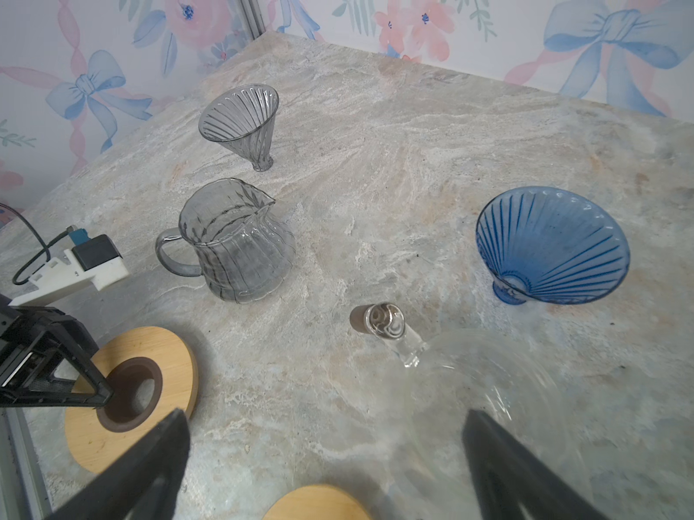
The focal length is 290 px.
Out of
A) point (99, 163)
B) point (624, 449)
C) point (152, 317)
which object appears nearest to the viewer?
point (624, 449)

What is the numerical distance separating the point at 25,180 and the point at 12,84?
0.16m

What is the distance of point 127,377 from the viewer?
27.5 centimetres

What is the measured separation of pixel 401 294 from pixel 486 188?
0.541ft

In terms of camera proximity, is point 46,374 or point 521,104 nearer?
point 46,374

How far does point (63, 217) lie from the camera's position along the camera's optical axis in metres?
0.44

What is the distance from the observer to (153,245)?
15.12 inches

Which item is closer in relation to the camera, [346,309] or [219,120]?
[346,309]

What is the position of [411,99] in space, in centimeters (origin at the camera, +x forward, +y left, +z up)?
(46.0, -9.7, 23.3)

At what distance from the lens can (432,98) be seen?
454 millimetres

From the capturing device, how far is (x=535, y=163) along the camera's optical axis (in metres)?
0.36

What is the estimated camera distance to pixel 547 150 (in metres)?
0.37

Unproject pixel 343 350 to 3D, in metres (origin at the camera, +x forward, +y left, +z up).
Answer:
(0.281, 0.005, -0.082)

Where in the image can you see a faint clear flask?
[487, 374]

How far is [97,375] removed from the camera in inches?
9.93

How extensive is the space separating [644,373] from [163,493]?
0.33 m

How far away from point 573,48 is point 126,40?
2.438 feet

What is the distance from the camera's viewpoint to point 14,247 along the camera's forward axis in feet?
1.39
